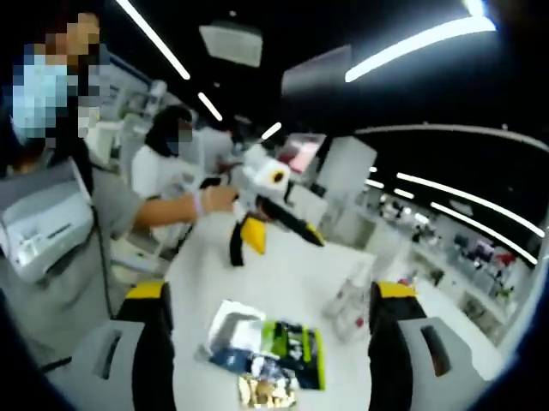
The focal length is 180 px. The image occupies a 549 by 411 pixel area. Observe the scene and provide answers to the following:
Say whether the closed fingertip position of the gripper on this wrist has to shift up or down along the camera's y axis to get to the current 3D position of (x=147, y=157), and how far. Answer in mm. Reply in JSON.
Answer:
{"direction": "up", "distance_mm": 282}

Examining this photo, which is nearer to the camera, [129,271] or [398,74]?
[129,271]

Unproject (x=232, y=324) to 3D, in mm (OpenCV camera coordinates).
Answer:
(-53, 162, 204)

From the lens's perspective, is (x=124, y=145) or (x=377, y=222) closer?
(x=124, y=145)

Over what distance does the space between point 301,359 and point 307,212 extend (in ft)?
6.881

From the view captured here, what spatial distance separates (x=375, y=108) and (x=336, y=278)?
3.647 m

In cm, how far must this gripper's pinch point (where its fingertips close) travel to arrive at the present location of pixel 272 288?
21.7

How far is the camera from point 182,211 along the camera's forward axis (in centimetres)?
35.3

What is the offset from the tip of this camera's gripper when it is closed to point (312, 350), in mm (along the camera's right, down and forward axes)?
(46, 151, 65)

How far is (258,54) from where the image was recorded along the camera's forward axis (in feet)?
6.793

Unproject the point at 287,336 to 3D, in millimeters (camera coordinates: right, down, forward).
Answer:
(23, 188, 212)

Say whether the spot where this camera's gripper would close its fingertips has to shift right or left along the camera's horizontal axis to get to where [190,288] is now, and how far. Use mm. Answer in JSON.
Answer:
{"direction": "left", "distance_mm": 133}

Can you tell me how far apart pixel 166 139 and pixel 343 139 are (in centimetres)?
474.1

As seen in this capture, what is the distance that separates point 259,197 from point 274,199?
31 mm

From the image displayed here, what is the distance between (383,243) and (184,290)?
9.813 feet

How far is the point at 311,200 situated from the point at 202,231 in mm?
1930

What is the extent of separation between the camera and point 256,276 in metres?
0.339

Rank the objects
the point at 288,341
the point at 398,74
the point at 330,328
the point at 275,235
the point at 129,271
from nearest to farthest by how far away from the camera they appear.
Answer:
1. the point at 288,341
2. the point at 330,328
3. the point at 129,271
4. the point at 275,235
5. the point at 398,74

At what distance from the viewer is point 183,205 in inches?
13.94

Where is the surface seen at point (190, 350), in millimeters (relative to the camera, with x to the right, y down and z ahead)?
(-90, 162, 139)

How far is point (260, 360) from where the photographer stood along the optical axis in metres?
0.158

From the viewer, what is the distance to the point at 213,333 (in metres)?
0.178

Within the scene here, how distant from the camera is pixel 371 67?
1.445 m

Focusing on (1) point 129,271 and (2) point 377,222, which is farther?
(2) point 377,222

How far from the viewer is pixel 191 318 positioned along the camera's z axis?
0.186 metres

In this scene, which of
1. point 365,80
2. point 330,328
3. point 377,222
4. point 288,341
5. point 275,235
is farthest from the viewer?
point 377,222

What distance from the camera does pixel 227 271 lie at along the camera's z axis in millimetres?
319
